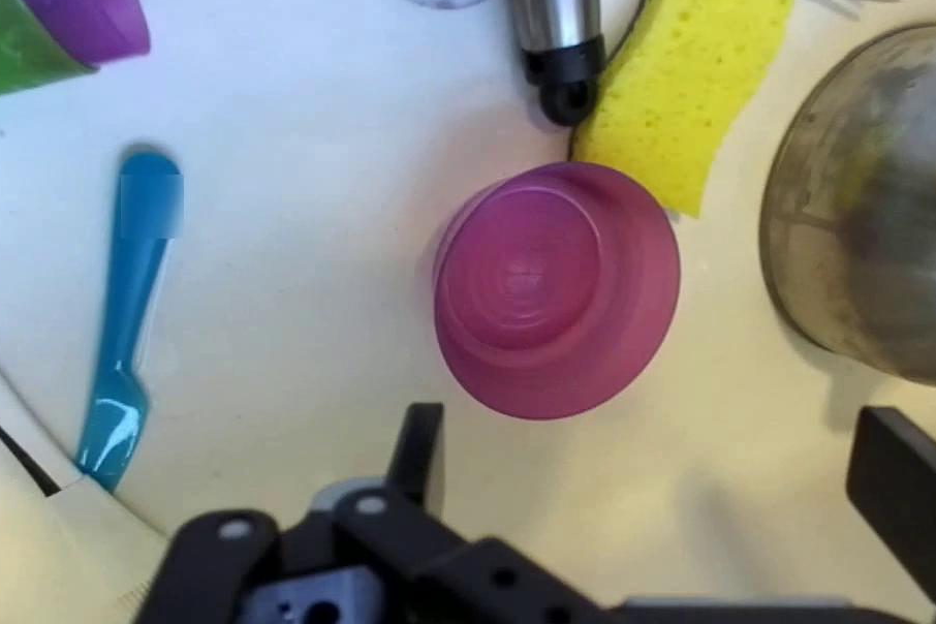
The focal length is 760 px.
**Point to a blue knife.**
(130, 300)

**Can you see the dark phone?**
Nope.

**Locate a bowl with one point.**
(517, 279)

